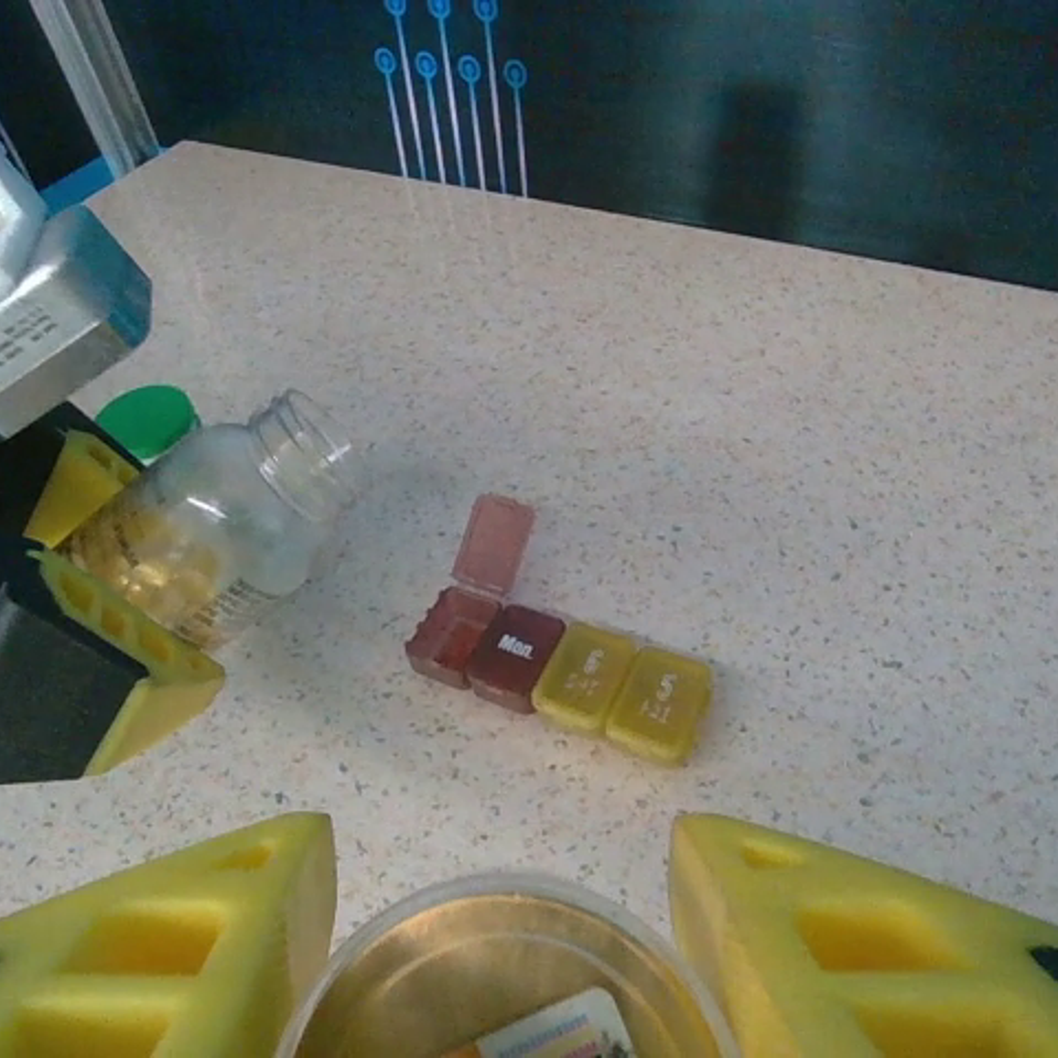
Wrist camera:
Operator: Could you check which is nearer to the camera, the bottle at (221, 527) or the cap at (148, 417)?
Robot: The bottle
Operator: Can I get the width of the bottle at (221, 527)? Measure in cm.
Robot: 4.8 cm
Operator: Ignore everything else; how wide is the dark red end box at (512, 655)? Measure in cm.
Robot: 2.8 cm
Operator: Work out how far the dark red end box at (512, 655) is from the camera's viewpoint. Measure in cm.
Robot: 33.5 cm
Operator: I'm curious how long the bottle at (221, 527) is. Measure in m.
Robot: 0.069 m
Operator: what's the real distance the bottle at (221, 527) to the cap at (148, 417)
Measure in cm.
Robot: 13.7 cm
